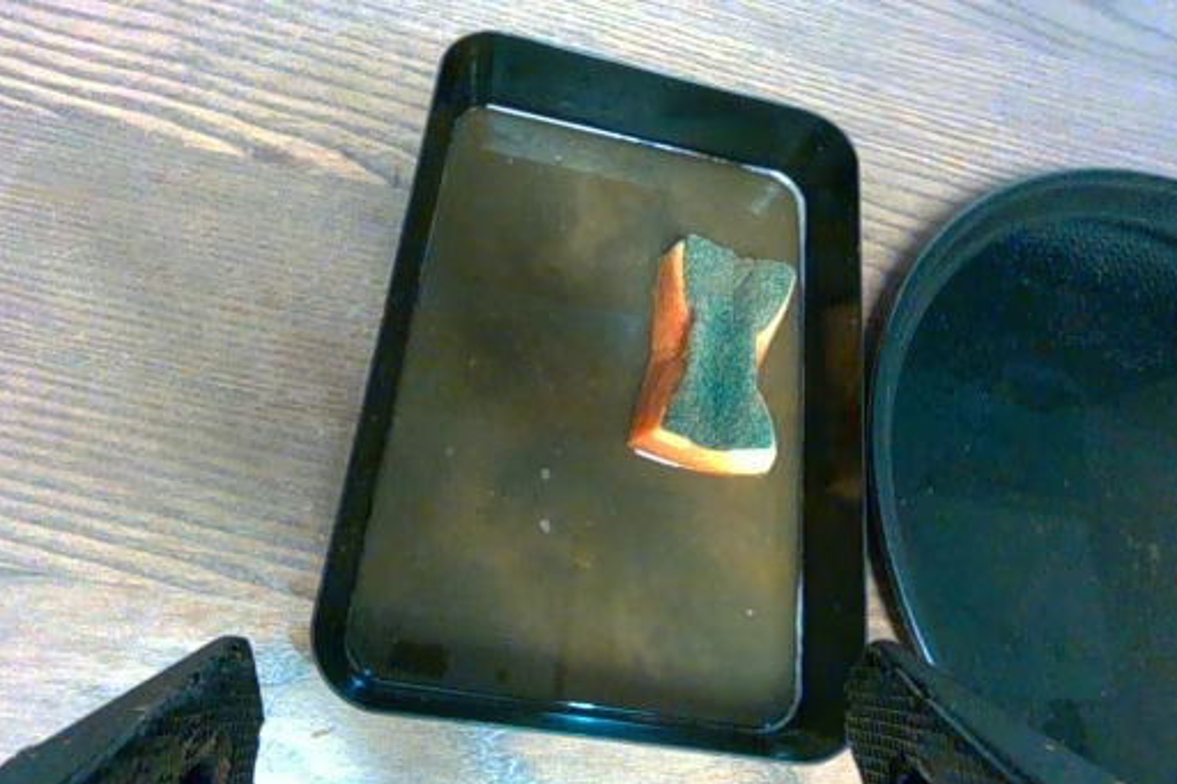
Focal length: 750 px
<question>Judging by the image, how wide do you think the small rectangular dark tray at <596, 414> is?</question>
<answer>19.5 centimeters</answer>
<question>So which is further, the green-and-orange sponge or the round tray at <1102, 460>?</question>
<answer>the round tray</answer>
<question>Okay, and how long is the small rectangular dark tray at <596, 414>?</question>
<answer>27.4 centimeters</answer>
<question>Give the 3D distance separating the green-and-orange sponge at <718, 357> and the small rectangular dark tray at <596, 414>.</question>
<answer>5.4 centimeters</answer>
